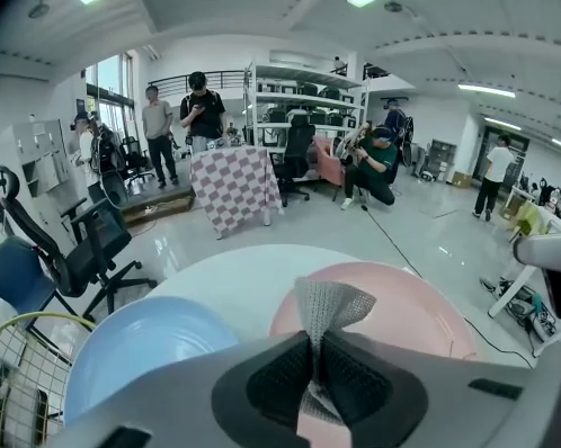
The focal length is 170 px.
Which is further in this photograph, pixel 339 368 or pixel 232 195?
pixel 232 195

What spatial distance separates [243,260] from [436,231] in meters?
2.281

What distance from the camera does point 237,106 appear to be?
644.7cm

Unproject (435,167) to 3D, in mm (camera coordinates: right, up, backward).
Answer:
(4622, 1954, -3900)

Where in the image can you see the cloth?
(330, 304)

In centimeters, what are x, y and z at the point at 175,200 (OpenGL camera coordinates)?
(-155.2, 36.4, -241.7)

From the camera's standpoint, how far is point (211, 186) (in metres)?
1.380

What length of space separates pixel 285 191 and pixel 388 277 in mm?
2249

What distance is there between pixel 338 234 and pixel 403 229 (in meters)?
0.821

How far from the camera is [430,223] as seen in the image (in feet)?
5.574

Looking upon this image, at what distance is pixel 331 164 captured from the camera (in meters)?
2.203

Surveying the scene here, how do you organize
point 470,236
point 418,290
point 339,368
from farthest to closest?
1. point 470,236
2. point 418,290
3. point 339,368

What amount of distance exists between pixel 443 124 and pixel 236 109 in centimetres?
731.6

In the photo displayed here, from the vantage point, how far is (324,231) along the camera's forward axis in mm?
1651

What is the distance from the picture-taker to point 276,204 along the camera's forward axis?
161.2cm

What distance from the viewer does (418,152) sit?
3.813 meters

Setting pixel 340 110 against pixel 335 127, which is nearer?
pixel 335 127

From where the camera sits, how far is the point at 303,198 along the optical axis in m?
2.367
